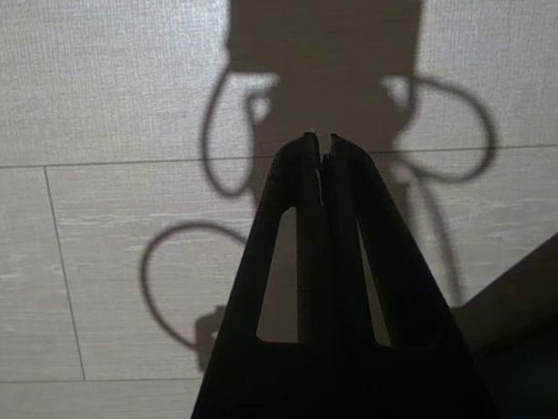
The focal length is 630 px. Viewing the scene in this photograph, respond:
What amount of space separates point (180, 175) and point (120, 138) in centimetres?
5.0

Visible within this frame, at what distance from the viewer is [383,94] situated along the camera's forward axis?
436mm

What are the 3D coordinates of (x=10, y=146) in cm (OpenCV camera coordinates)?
(-19.6, -4.6, 44.9)

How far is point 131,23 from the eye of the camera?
1.363 feet

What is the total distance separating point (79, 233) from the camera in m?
0.476

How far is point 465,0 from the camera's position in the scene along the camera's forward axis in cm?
41.1

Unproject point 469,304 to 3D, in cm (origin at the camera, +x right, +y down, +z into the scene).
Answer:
(15.1, 7.5, 50.3)

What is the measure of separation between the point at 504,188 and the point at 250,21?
222 millimetres

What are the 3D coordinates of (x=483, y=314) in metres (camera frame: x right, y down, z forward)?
(0.163, 0.083, 0.507)

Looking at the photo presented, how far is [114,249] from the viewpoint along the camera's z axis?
48.1 centimetres

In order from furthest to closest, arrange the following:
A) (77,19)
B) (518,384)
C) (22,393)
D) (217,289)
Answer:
(22,393) → (217,289) → (518,384) → (77,19)

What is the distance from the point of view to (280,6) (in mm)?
412

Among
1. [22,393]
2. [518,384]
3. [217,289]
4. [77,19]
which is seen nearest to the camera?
[77,19]

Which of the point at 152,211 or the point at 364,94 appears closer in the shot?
the point at 364,94

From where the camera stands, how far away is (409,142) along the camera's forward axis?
45.0 cm

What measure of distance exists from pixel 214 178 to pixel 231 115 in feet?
0.161

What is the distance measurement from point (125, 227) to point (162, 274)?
48 mm

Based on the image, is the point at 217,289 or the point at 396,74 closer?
the point at 396,74

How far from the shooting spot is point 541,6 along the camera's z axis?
0.413m

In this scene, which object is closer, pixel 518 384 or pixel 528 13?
pixel 528 13

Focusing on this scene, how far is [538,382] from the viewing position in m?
0.442

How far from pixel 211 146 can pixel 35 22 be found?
0.146 meters

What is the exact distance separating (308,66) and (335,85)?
0.023 metres
